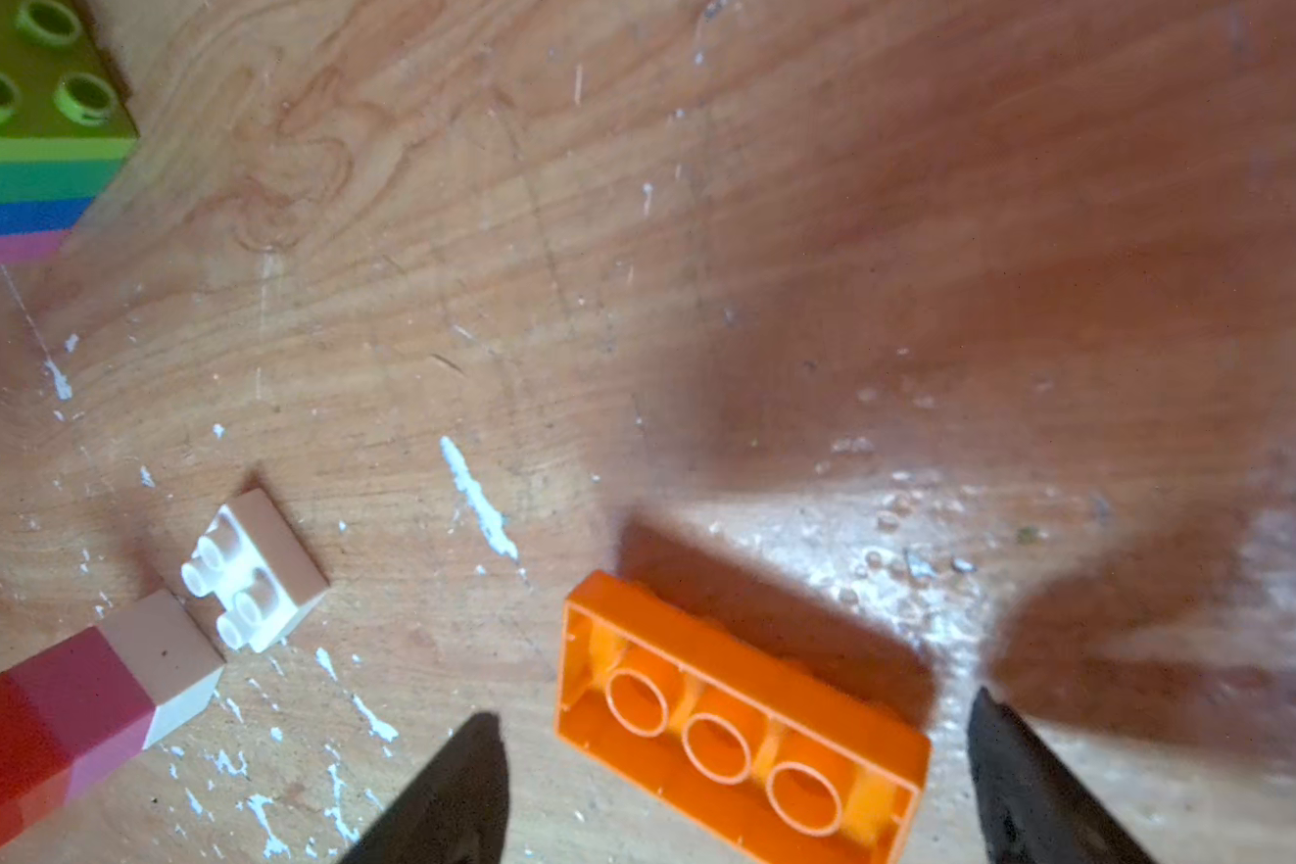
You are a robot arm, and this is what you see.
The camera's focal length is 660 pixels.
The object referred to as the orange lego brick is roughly 2.5in long.
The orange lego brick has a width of 1.3in.
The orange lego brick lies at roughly 4.3in from the camera.
